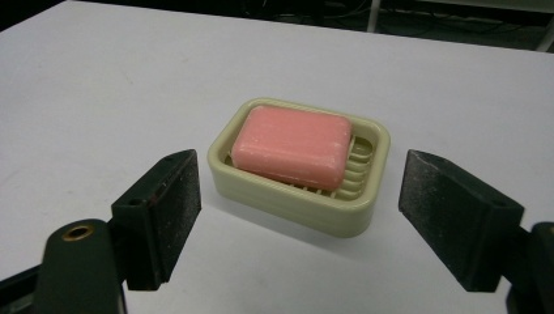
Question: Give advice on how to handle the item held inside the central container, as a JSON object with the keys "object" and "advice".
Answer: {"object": "pink bar of soap", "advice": "Grip it by its sides with gentle, even pressure, as it may be slippery, and lift it straight up out of the dish."}

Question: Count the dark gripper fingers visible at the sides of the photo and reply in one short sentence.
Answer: There are two dark gripper fingers.

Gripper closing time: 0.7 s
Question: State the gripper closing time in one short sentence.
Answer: The gripper closing time is 0.7 s.

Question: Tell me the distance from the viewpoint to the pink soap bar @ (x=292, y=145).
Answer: approx. 187 mm

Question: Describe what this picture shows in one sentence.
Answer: A pink bar of soap sits in a pale green or cream ridged dish on a white table, between the two dark fingers of a gripper.

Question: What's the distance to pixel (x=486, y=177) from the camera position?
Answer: approx. 212 mm

